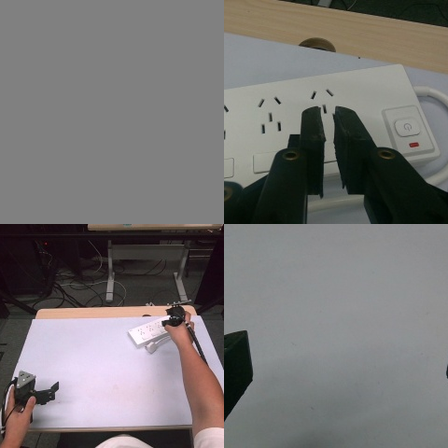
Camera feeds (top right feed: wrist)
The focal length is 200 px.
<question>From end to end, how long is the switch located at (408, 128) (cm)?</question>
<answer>around 1.7 cm</answer>
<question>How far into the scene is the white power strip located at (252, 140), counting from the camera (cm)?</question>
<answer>Depth: 15.5 cm.</answer>
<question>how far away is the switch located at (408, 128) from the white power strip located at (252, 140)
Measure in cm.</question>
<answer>~11.7 cm</answer>
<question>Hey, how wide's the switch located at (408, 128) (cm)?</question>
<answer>That'd be about 1.2 cm.</answer>
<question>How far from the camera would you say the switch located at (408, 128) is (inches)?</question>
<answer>Its depth is about 5.9 in.</answer>
